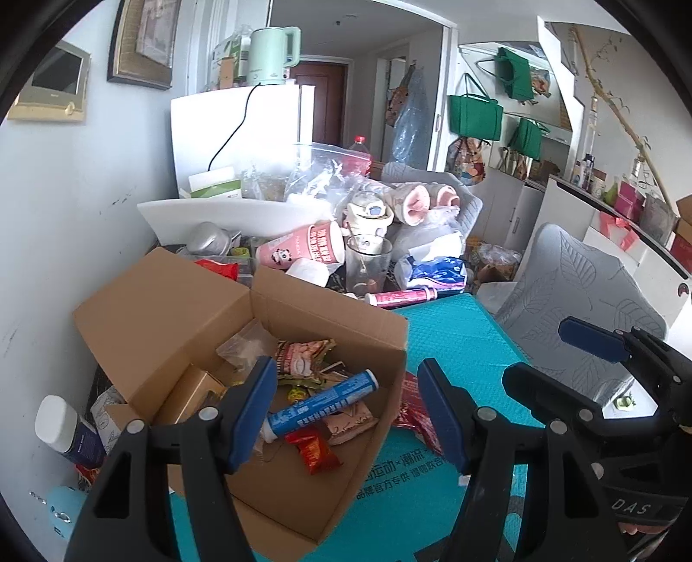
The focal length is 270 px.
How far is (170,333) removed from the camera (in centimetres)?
27.3

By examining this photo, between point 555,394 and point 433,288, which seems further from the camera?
point 433,288

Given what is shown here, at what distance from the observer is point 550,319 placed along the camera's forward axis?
491mm

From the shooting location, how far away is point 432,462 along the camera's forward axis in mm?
264

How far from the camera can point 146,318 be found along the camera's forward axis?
0.28 m

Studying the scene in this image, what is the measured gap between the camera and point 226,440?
0.207ft

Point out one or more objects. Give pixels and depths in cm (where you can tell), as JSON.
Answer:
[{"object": "grey cushioned chair", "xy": [575, 294]}, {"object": "small red packet", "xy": [314, 450], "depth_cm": 24.4}, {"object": "glass", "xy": [367, 268]}, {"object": "blue tube", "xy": [319, 406], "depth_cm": 27.3}, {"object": "pink tube", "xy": [402, 298], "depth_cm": 49.2}, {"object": "teal mat", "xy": [458, 336], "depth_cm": 43.4}]

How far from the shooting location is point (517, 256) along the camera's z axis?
5.290 ft

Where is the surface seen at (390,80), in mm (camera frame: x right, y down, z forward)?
(519, -2396, 2270)

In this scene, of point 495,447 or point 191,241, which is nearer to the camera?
point 495,447

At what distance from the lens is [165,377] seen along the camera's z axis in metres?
0.24

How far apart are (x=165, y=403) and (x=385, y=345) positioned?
282mm

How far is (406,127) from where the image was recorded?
1.79m

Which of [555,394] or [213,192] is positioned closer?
[555,394]

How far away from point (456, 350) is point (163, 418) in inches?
17.51

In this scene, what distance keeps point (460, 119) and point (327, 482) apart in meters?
2.00

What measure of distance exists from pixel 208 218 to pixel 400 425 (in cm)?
47.4

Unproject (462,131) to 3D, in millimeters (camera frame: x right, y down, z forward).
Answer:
(829, -1127, 1482)
